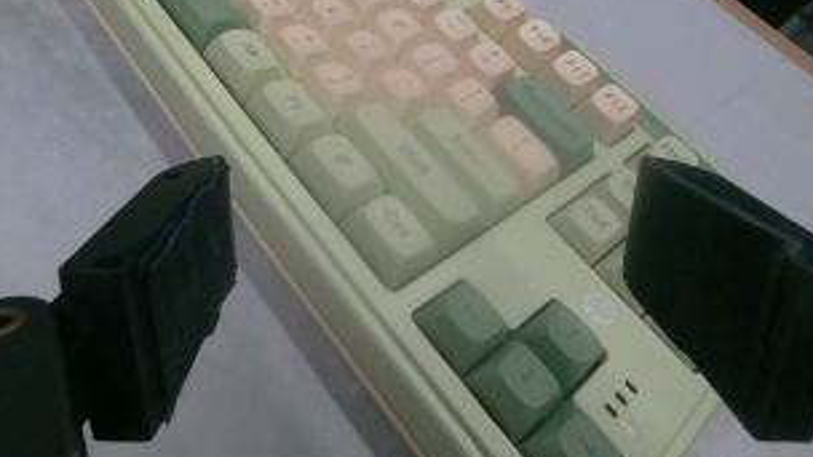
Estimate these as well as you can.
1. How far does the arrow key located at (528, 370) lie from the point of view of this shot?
About 13.6 centimeters.
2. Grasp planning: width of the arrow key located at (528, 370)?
Somewhere near 1.6 centimeters.
